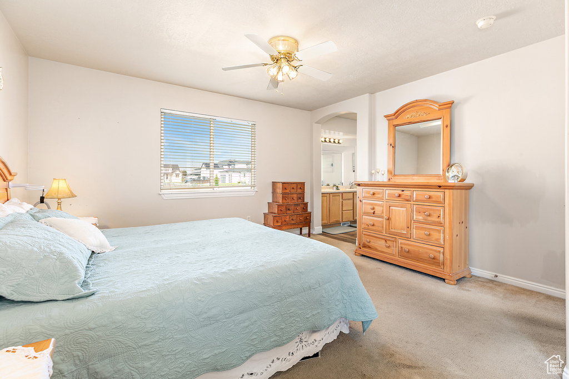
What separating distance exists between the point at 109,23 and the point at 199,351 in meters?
2.84

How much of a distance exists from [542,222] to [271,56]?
10.8 ft

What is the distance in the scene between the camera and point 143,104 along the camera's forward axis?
3713 mm

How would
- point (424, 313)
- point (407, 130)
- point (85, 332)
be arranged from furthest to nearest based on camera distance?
1. point (407, 130)
2. point (424, 313)
3. point (85, 332)

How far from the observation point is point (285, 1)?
208 cm

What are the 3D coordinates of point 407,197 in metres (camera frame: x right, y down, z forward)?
(1.58, 0.10, 3.31)

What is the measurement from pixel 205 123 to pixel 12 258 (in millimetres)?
3583

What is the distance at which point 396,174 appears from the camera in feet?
13.1

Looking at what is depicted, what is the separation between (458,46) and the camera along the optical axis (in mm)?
2783

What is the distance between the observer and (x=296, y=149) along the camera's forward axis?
5.34 meters

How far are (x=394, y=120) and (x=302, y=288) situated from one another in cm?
334

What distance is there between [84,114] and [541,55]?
536 cm

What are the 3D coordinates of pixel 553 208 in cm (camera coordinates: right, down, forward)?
(277, 20, 265)

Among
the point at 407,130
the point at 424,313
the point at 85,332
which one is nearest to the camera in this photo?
the point at 85,332

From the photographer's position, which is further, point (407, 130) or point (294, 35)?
point (407, 130)

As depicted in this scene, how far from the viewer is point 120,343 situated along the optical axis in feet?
3.45

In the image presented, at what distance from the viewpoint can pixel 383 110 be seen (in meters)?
4.23

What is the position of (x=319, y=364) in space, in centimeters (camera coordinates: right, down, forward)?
(23, 112, 164)

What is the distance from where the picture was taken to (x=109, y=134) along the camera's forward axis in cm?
350

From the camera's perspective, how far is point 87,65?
128 inches

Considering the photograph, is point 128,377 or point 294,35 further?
point 294,35

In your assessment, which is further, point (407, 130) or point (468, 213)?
point (407, 130)

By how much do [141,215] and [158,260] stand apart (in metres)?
2.46
